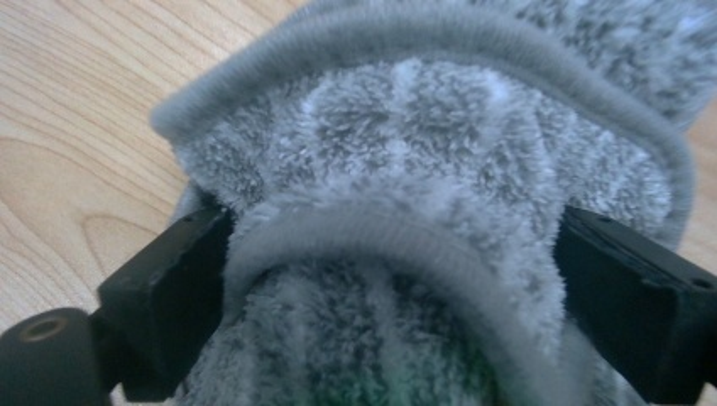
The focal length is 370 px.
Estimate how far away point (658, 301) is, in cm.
6.1
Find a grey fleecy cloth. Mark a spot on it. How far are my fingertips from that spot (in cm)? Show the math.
Where the fingertips would meet: pixel (386, 224), depth ~ 11.2 cm
Grey fleecy cloth: pixel (399, 134), depth ~ 7.3 cm
Forward = object depth - fingertip depth = 7.3 - 11.2 = -3.9 cm
Right of the fingertips ~ -0.1 cm
Down from the fingertips ~ -2.0 cm
Total distance = sqrt(forward**2 + right**2 + down**2) = sqrt((-3.9)**2 + (-0.1)**2 + (-2.0)**2) = 4.4 cm
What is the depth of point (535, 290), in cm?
7.2
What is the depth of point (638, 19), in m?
0.082
